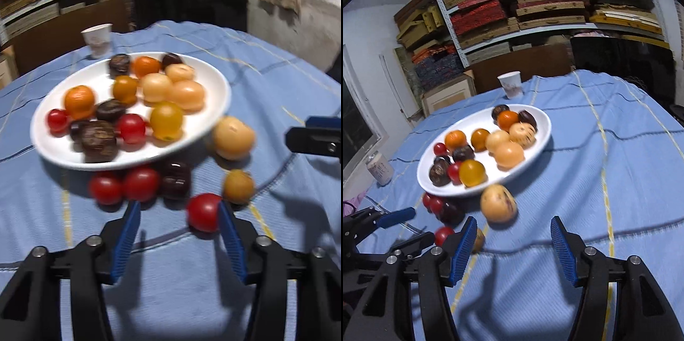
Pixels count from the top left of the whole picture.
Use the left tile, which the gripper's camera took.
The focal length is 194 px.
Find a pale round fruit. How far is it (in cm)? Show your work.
Location: (233, 138)
Endpoints: (213, 128), (250, 151)
Span in pixels = sqrt((250 - 213)^2 + (151 - 128)^2) = 44 px
Real span: about 4.0 cm
Depth = focal length * real span / span in pixels = 194 * 4.0 / 44 = 17.6 cm
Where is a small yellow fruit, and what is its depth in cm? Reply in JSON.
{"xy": [239, 187], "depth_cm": 14.2}
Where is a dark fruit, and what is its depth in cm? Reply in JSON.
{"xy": [176, 179], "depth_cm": 14.6}
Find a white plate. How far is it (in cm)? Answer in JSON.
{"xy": [55, 144], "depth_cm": 18.7}
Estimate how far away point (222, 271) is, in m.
0.119
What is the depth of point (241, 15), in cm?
130.5
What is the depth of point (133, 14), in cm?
104.1
